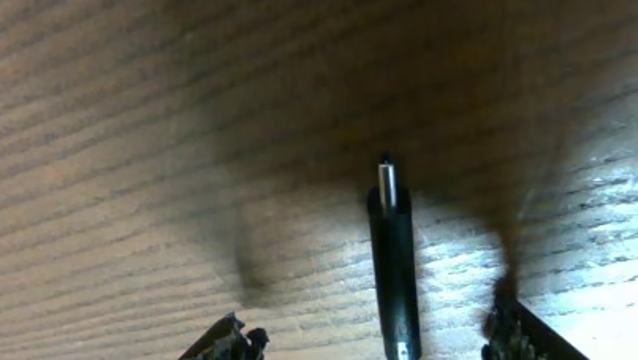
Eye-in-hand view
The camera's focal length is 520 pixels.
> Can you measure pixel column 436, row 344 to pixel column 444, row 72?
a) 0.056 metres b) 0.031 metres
a) 0.056 metres
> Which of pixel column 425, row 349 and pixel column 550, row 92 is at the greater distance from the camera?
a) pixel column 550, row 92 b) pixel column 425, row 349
b) pixel column 425, row 349
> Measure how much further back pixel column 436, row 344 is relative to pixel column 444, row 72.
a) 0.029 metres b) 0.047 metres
a) 0.029 metres
